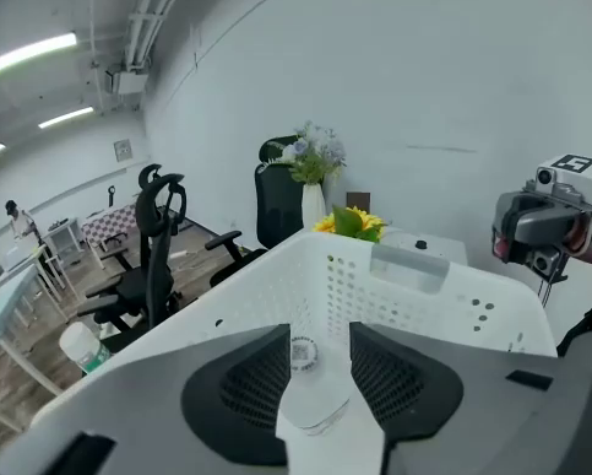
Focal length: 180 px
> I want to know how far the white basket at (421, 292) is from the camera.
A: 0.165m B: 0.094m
A: 0.165m
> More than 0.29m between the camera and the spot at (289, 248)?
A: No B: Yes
A: No
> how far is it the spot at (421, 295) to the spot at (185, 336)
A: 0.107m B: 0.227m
B: 0.227m
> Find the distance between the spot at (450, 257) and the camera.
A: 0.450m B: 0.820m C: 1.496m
A: 0.450m
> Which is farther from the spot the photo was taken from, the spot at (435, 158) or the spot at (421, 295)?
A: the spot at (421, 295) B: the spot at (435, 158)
B: the spot at (435, 158)
